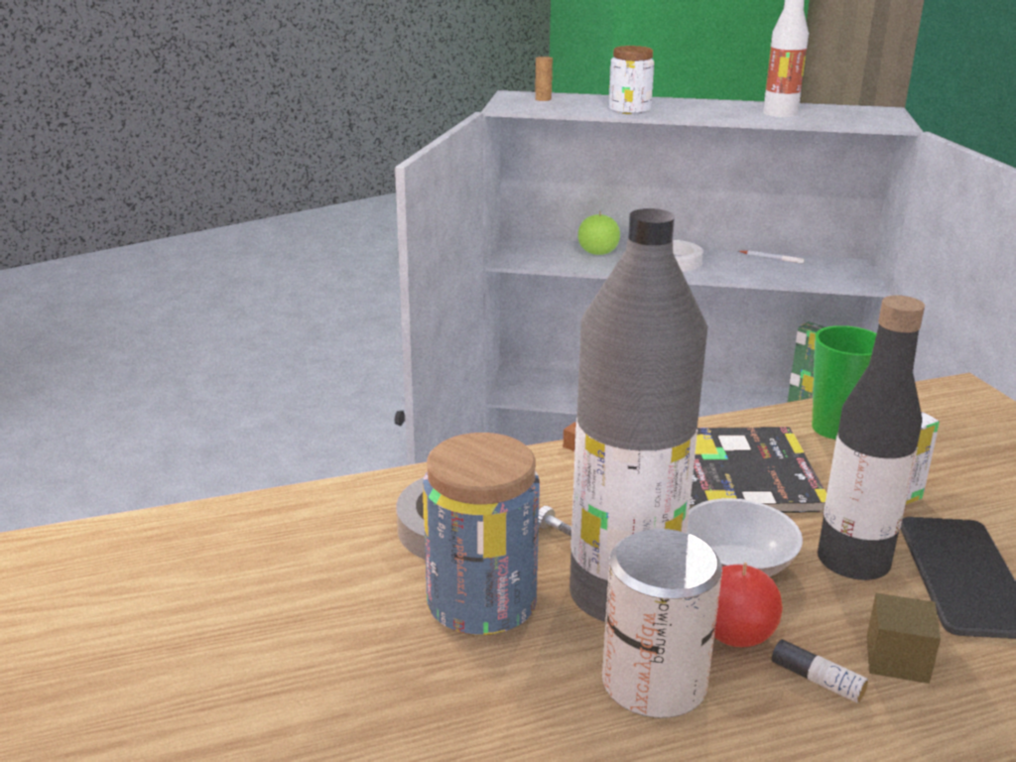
Q1. Depth ordering question: the jar @ (481, 533) in front of the bolt @ (552, 521) relative to the camera?
[1] No
[2] Yes
A1. [2]

Q2. Depth ordering question: the point at (604, 225) in front of the bottle @ (875, 450) relative to the camera?
[1] No
[2] Yes
A2. [1]

Q3. Depth ordering question: the point at (518, 419) in front of the point at (871, 635) relative to the camera?
[1] Yes
[2] No
A3. [2]

Q4. Depth ordering question: the point at (822, 484) in front of the point at (938, 591) relative to the camera?
[1] Yes
[2] No
A4. [2]

